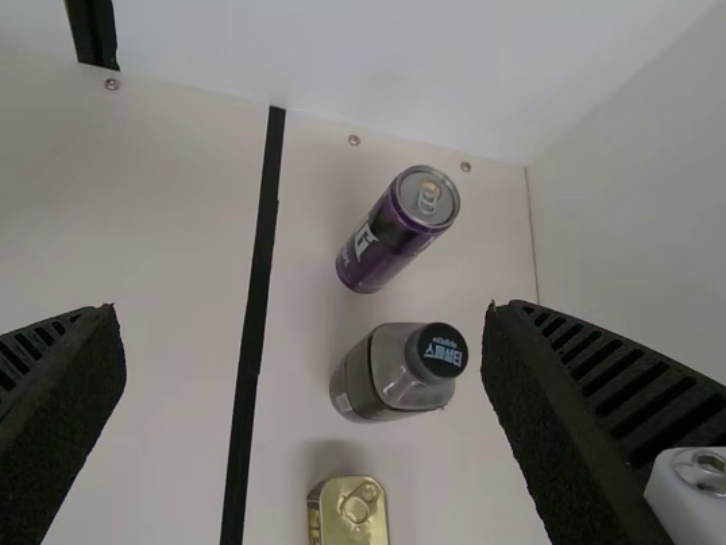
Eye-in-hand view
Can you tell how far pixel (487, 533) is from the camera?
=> around 0.486 metres
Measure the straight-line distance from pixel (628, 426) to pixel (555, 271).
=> around 0.541 metres
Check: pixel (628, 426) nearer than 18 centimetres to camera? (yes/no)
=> yes
